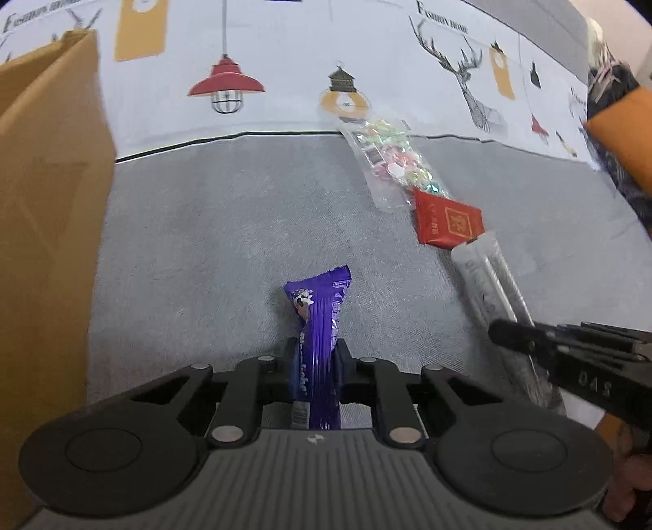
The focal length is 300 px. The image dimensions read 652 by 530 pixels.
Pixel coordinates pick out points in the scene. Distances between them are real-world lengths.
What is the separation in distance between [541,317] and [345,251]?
197 millimetres

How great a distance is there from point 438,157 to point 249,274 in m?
0.259

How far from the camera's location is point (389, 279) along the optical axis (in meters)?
0.214

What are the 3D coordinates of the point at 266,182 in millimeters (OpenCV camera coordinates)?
(-44, -75, 240)

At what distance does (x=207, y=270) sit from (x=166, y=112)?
0.187 meters

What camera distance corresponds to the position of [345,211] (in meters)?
0.240

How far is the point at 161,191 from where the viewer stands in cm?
21.6

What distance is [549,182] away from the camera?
1.258 feet

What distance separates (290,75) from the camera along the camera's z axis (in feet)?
0.945

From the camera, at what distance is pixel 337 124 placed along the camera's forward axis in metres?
0.300

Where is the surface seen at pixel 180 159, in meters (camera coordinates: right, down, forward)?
(-0.124, -0.102, 0.237)

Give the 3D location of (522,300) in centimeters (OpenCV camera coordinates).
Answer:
(14.9, 1.9, 18.7)

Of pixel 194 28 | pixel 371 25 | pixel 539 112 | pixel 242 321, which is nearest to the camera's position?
pixel 242 321

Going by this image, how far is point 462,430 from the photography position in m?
0.056

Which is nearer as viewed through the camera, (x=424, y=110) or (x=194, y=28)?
(x=194, y=28)

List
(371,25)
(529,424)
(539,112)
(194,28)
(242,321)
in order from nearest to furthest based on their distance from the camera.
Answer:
1. (529,424)
2. (242,321)
3. (194,28)
4. (371,25)
5. (539,112)

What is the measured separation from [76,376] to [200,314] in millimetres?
88

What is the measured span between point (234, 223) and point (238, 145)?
3.70 inches

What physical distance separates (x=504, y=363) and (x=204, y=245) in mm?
235

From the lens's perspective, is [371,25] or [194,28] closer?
[194,28]

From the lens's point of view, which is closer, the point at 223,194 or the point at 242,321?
the point at 242,321

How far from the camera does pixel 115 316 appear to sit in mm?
159

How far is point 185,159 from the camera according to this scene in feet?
0.780
